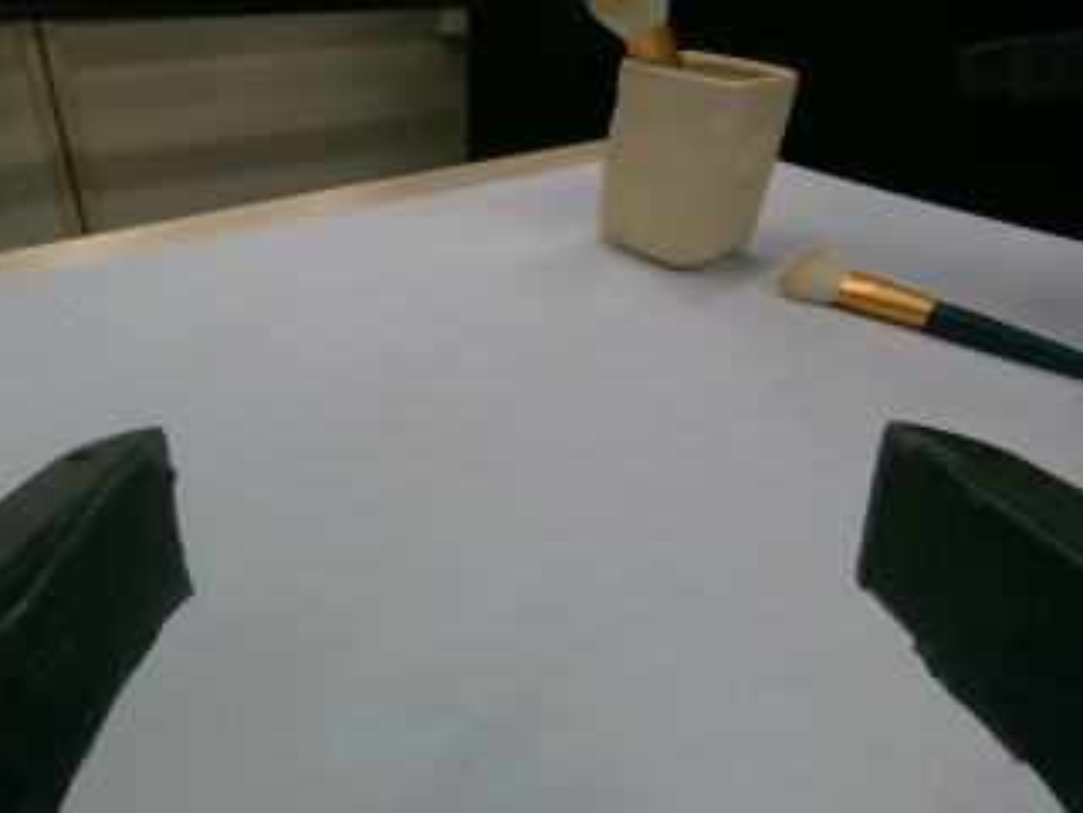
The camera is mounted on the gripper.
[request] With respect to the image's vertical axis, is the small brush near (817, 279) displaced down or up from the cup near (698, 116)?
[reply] Down
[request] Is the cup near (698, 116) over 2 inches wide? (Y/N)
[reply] Y
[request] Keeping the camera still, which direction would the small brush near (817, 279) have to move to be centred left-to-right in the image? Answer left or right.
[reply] Left
